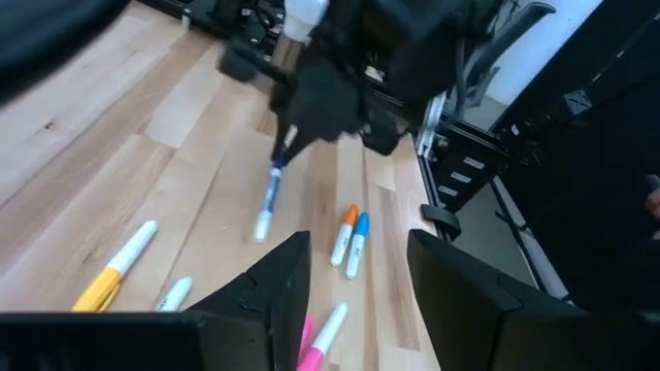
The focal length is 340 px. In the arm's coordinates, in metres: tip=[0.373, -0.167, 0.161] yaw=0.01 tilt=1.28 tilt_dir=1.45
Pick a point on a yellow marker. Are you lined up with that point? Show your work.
Yellow marker: at (116, 267)
Where the gripper would land, going straight down: below the image
Gap right in the image ≈ -0.107 m
Gap up in the image ≈ 0.069 m
Image right, in the arm's axes = (cos(yaw), sin(yaw)) = (cos(0.01), sin(0.01)) = (1.000, 0.010)
Image up, in the arm's axes = (-sin(yaw), cos(yaw)) = (-0.010, 1.000)
Move = gap right × image right + gap up × image up = -0.107 × (1.000, 0.010) + 0.069 × (-0.010, 1.000) = (-0.108, 0.068) m
Target = tip + move = (0.373, -0.167) + (-0.108, 0.068) = (0.265, -0.099) m
Length of the move = √((-0.108)² + 0.068²) = 0.128 m
Lined up (within 0.02 m)? 0.128 ≥ 0.02, so no
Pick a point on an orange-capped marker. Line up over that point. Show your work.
Orange-capped marker: at (343, 234)
Where the gripper would land, going straight down: below the image
Gap right in the image ≈ 0.066 m
Gap up in the image ≈ 0.167 m
Image right, in the arm's axes = (cos(yaw), sin(yaw)) = (cos(0.01), sin(0.01)) = (1.000, 0.010)
Image up, in the arm's axes = (-sin(yaw), cos(yaw)) = (-0.010, 1.000)
Move = gap right × image right + gap up × image up = 0.066 × (1.000, 0.010) + 0.167 × (-0.010, 1.000) = (0.064, 0.168) m
Target = tip + move = (0.373, -0.167) + (0.064, 0.168) = (0.437, 0.001) m
Length of the move = √(0.064² + 0.168²) = 0.180 m
Lined up before moving (within 0.02 m)? 0.180 ≥ 0.02, so no
